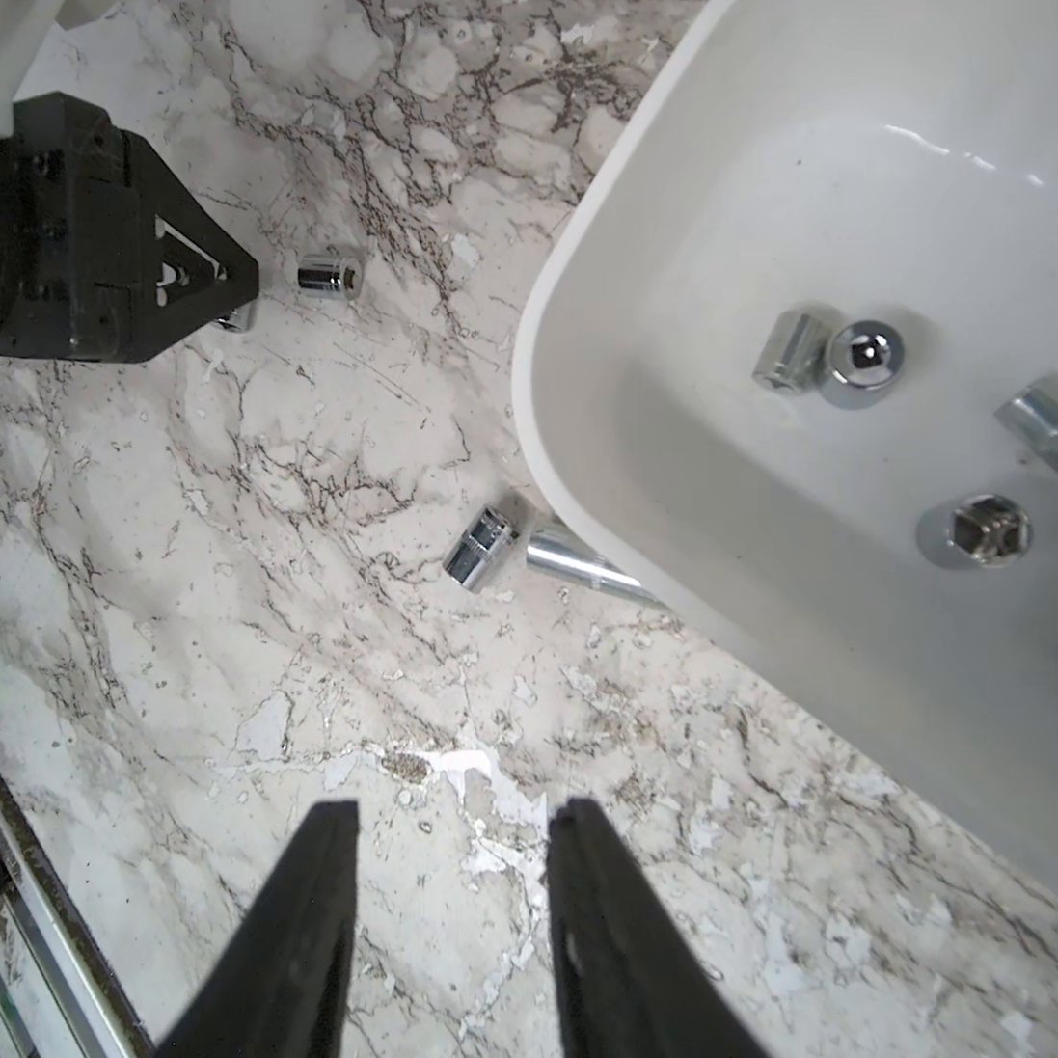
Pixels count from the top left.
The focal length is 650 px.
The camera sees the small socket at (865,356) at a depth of 17.9 cm.
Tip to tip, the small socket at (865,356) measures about 2.7 cm.
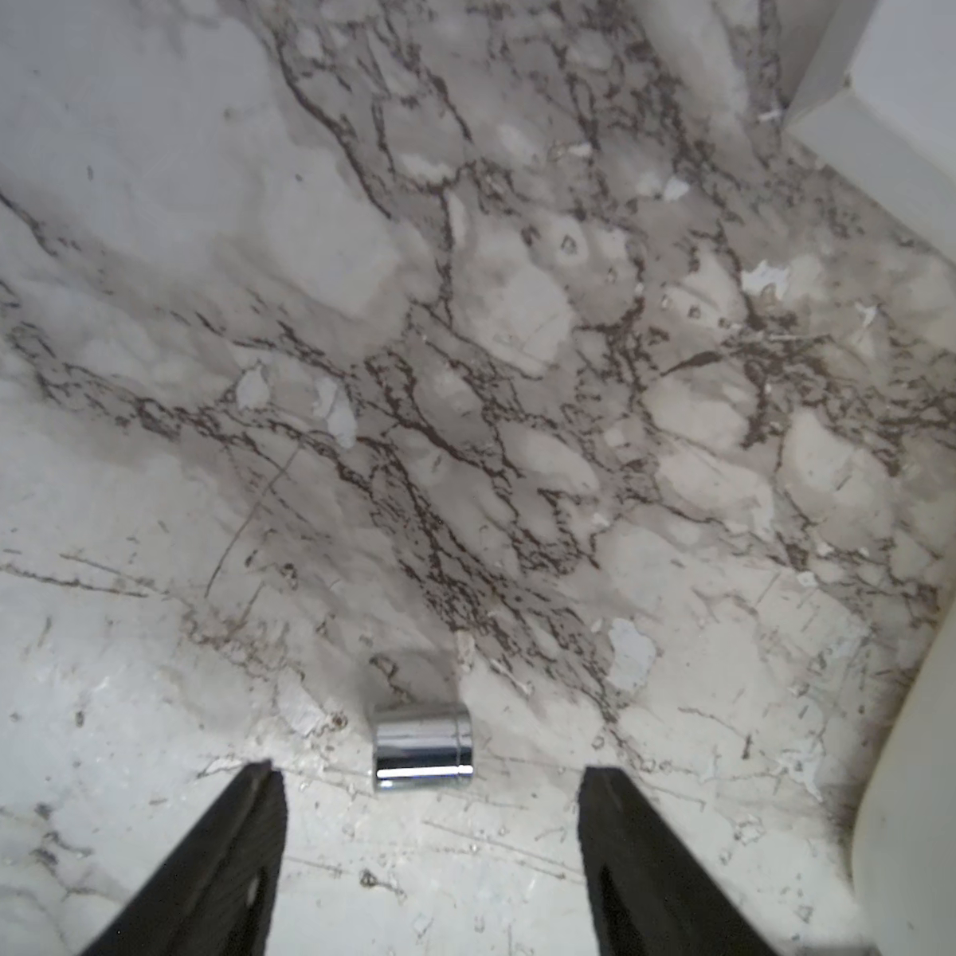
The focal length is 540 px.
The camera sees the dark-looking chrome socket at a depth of 11.2 cm.
